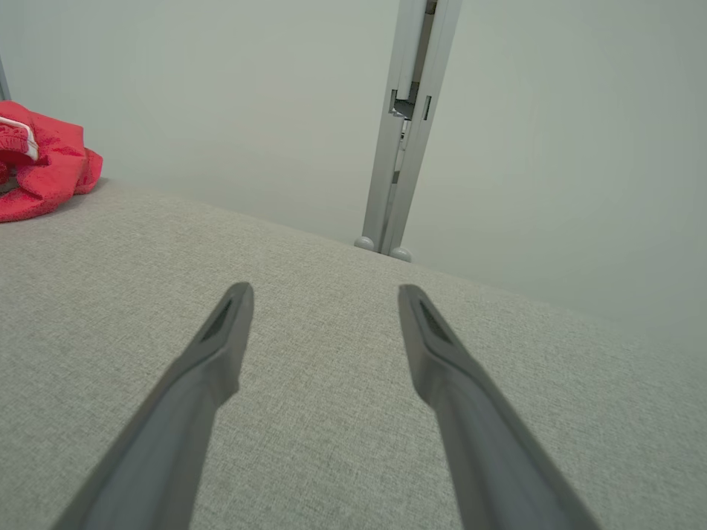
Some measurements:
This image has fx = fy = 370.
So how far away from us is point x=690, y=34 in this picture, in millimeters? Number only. 460
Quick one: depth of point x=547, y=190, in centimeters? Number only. 58.5
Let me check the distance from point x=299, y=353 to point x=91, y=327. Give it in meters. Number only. 0.144
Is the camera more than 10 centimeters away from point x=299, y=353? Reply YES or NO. YES
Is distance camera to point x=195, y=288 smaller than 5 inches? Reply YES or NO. NO
